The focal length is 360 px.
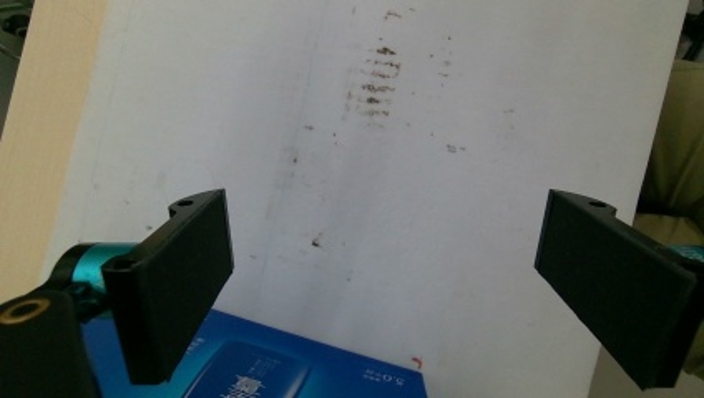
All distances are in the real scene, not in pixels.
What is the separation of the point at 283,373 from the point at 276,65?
253 millimetres

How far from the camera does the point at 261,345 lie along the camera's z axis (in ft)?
0.921

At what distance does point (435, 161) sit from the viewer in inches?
12.20

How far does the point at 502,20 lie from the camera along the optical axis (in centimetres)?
30.8

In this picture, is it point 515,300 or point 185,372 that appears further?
point 515,300

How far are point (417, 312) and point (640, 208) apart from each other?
392 millimetres

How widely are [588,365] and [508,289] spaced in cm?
9.1

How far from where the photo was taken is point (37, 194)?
33.6 cm

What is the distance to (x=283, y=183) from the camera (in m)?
0.319

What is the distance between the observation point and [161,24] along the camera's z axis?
32.9 cm

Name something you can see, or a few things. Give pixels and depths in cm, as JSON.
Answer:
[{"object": "box", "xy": [274, 367], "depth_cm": 25.4}]

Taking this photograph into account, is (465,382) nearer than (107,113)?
Yes

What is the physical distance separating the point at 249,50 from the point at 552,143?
0.276 metres

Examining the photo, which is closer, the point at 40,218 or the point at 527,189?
the point at 527,189

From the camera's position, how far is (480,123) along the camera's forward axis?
30.8 centimetres

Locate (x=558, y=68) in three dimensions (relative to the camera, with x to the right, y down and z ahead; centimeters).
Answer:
(17.7, -11.0, 30.4)

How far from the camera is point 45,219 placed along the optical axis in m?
0.336

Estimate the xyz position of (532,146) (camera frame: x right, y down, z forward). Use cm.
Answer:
(15.5, -4.4, 30.4)
